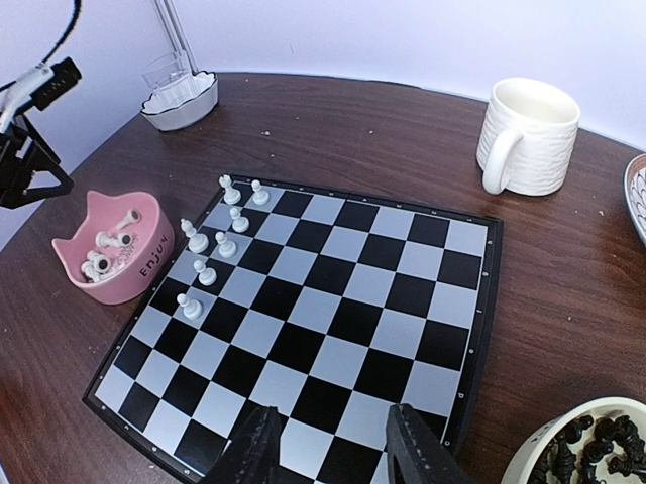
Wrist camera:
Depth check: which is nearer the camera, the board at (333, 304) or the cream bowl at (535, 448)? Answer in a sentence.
I'd say the cream bowl.

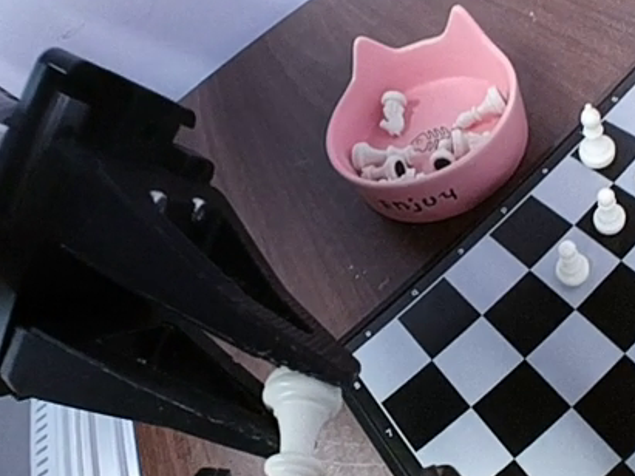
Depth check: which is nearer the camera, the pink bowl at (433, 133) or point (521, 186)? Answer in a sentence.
I'd say point (521, 186).

